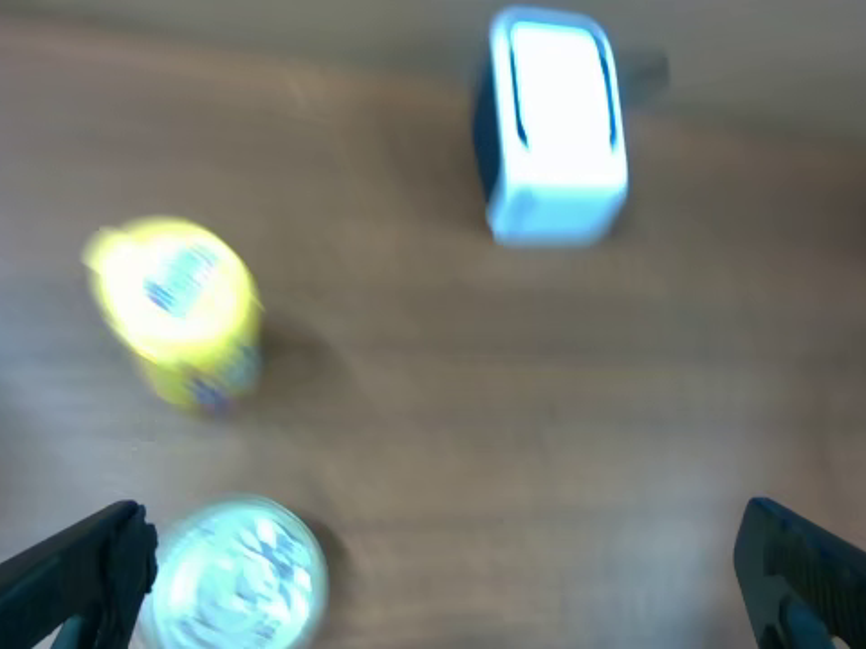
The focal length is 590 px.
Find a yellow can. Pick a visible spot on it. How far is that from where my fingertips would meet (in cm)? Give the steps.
Where the fingertips would meet: pixel (441, 532), depth ~ 9.5 cm
Yellow can: pixel (175, 289), depth ~ 22.8 cm
Forward = object depth - fingertip depth = 22.8 - 9.5 = 13.3 cm
Right of the fingertips ~ -10.5 cm
Down from the fingertips ~ -4.8 cm
Straight-line distance = sqrt(forward**2 + right**2 + down**2) = sqrt(13.3**2 + (-10.5)**2 + (-4.8)**2) = 17.6 cm
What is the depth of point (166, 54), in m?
0.403
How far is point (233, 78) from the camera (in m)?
0.410
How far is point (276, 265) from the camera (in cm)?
35.5
